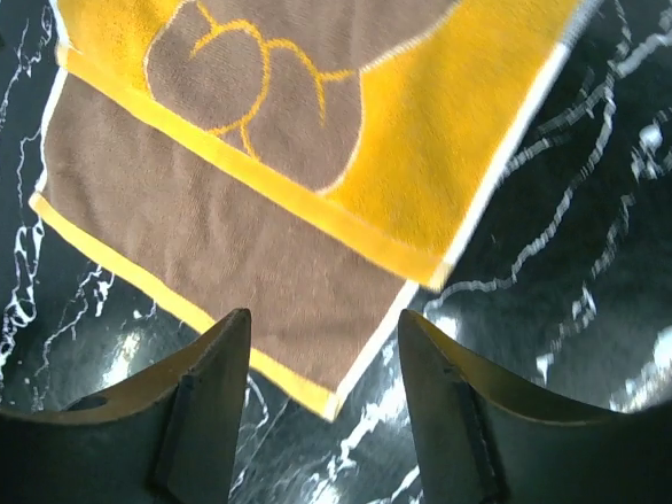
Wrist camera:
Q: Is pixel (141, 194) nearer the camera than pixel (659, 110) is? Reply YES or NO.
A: NO.
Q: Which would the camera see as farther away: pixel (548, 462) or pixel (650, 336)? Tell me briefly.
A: Looking at pixel (548, 462) and pixel (650, 336), the one further back is pixel (650, 336).
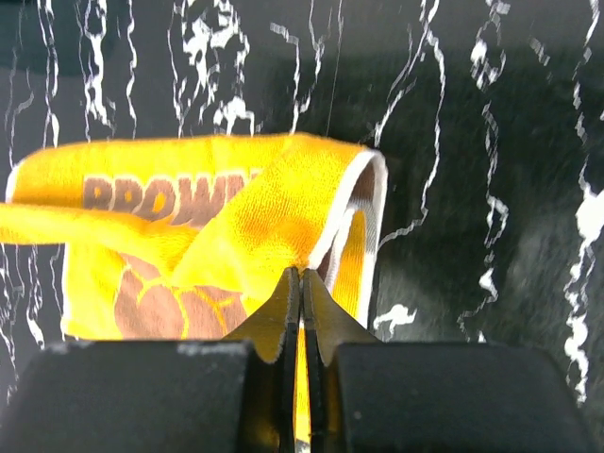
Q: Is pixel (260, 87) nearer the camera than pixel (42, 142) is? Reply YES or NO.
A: YES.
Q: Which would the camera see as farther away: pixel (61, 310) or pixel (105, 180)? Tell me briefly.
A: Looking at pixel (61, 310) and pixel (105, 180), the one further back is pixel (61, 310).
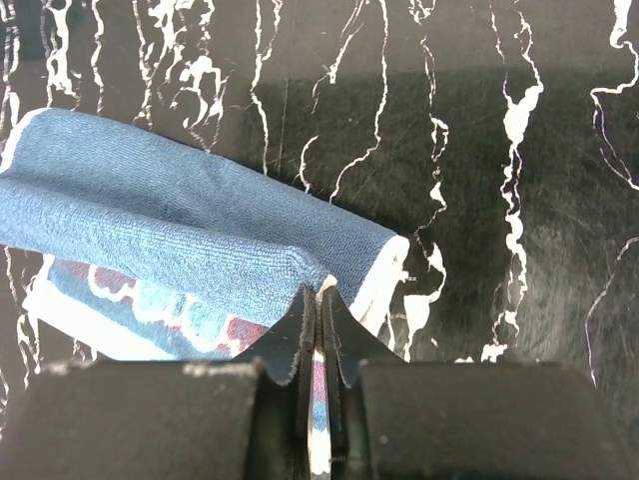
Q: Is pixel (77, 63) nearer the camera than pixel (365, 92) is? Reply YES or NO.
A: NO.
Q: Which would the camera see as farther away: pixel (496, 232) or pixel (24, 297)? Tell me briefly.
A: Looking at pixel (496, 232) and pixel (24, 297), the one further back is pixel (24, 297).
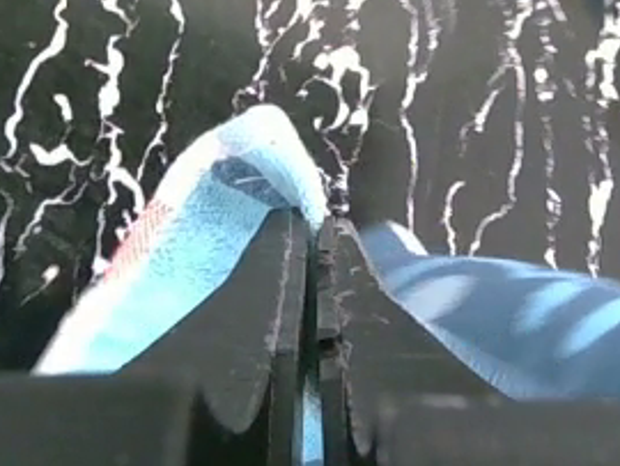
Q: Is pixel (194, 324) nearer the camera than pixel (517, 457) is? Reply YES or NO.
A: NO.
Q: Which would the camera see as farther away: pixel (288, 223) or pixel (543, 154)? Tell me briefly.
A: Looking at pixel (288, 223) and pixel (543, 154), the one further back is pixel (543, 154).
